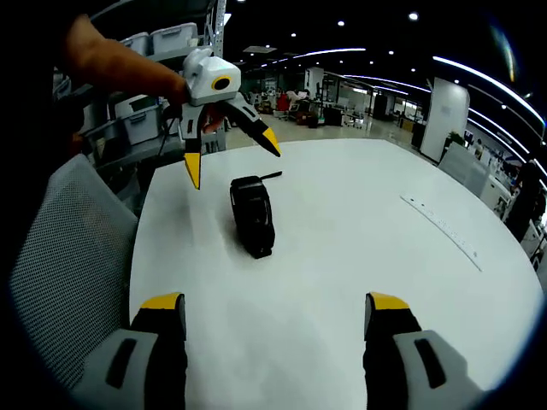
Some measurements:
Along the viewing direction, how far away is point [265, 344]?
0.147 m

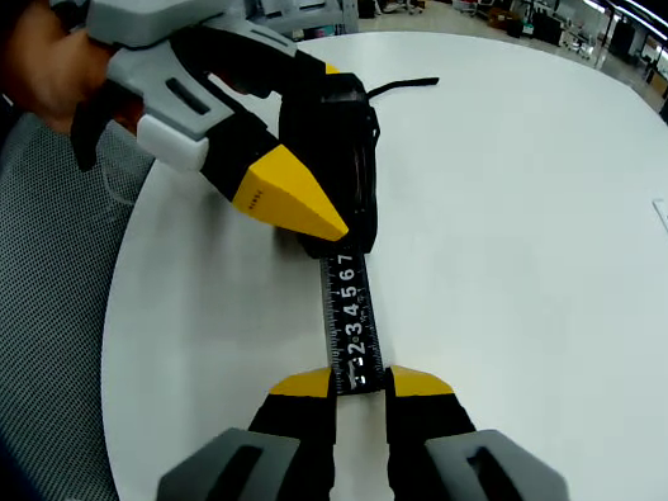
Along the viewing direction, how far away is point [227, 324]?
0.149 m

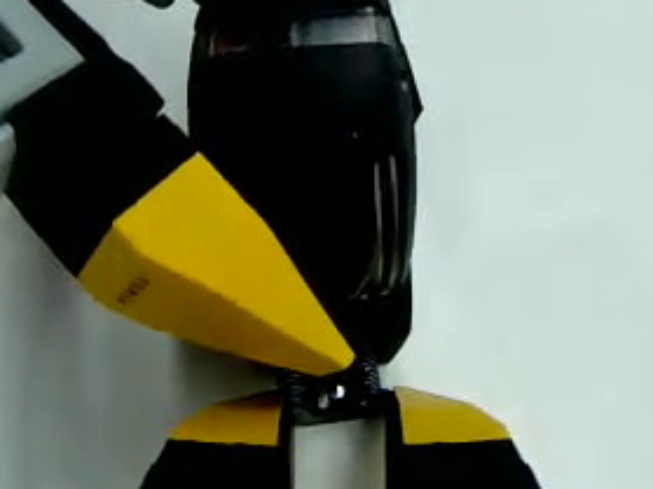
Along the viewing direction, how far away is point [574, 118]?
0.175 m

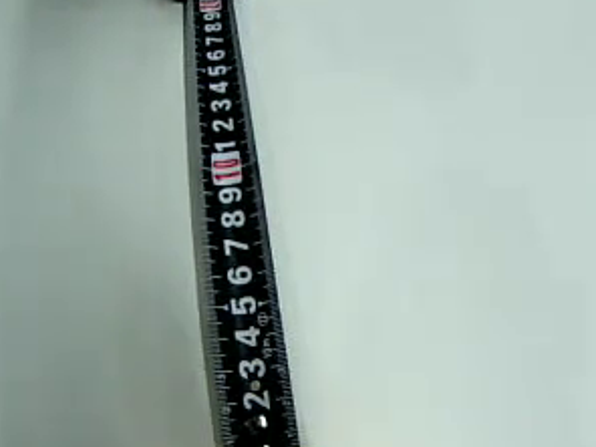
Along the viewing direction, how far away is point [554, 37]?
0.212 m

